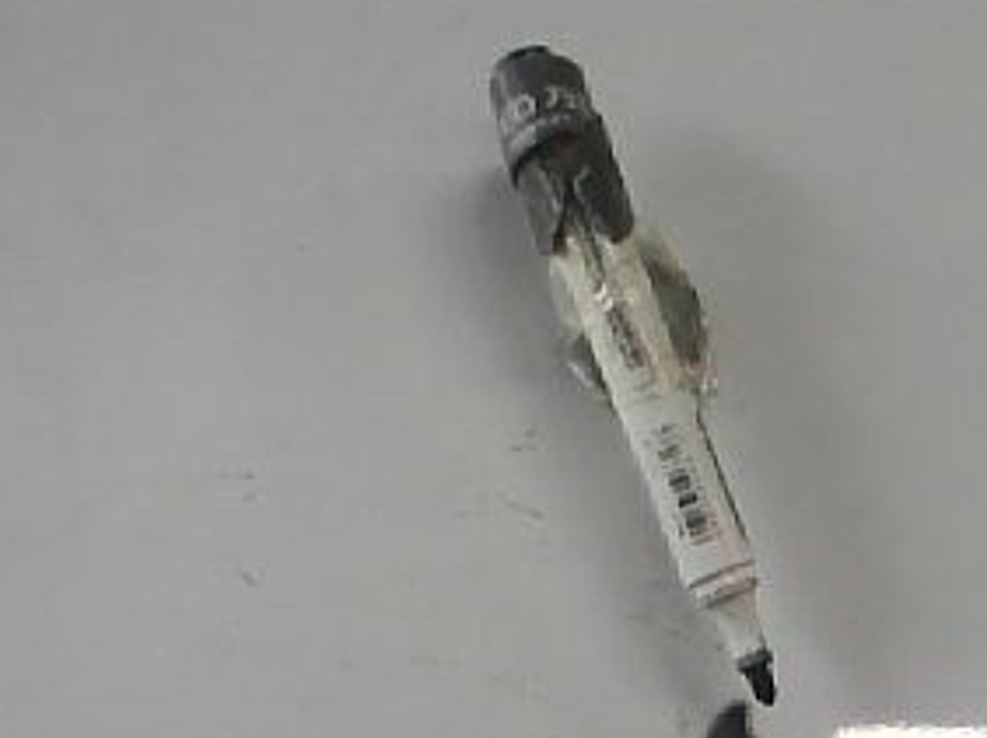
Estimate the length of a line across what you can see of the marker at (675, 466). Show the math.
Actual size: about 13.4 cm
Endpoints: (543, 48), (749, 698)
Apparent size = sqrt((749 - 543)^2 + (698 - 48)^2) = 682 px
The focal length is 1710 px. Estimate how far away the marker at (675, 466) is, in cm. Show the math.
Depth = focal length * actual size / apparent size = 1710 * 13.4 / 682 = 33.6 cm
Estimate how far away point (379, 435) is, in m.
0.353
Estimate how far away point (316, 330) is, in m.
0.357
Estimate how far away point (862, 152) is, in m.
0.362
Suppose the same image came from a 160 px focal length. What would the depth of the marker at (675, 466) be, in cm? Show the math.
Depth = focal length * actual size / apparent size = 160 * 13.4 / 682 = 3.1 cm
